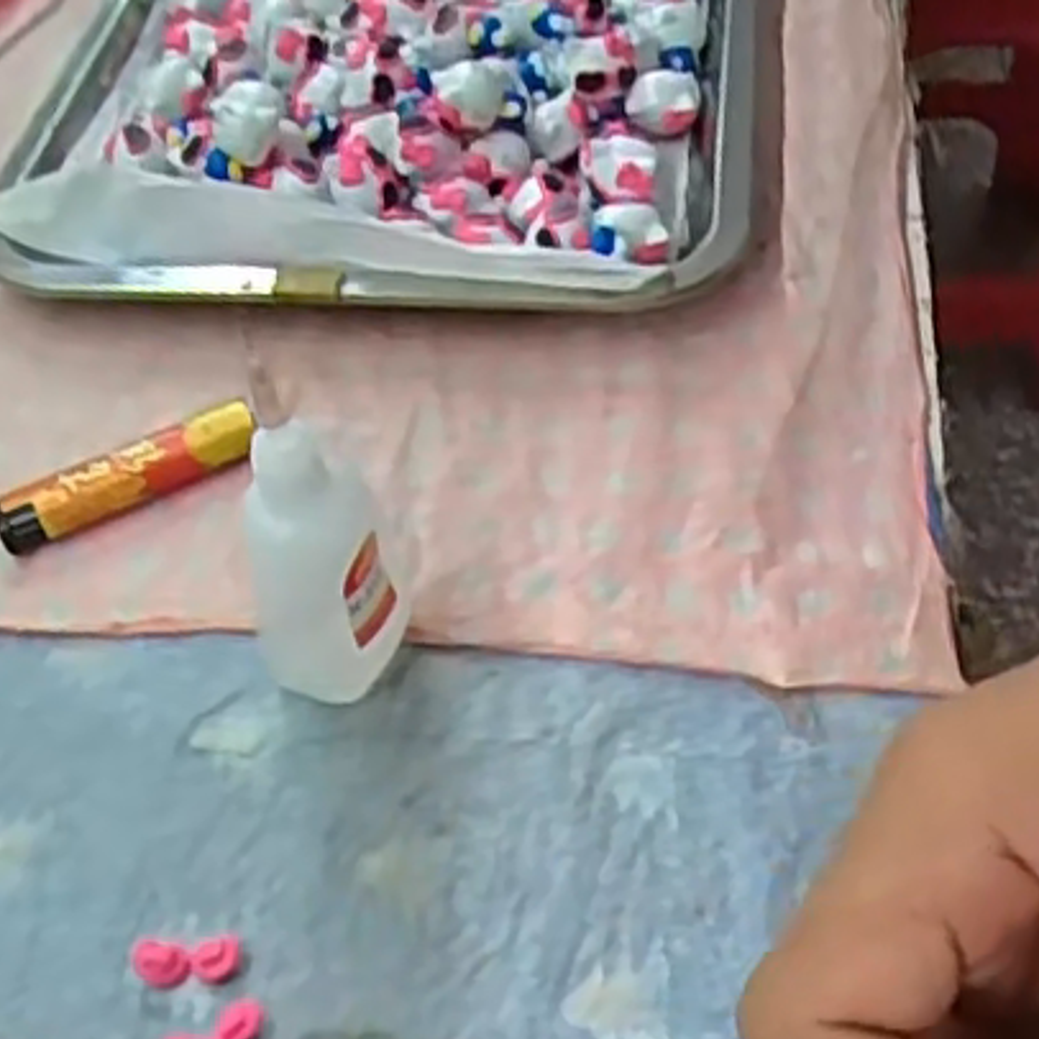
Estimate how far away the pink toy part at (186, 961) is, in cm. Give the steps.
Edge pixels: (131, 963), (242, 958)
Actual span ≈ 2.5 cm
Span in pixels = sqrt((242 - 131)^2 + (963 - 958)^2) = 111 px
Focal length ≈ 1430 px
Distance from the camera = focal length * actual span / span in pixels = 1430 * 2.5 / 111 = 32.2 cm
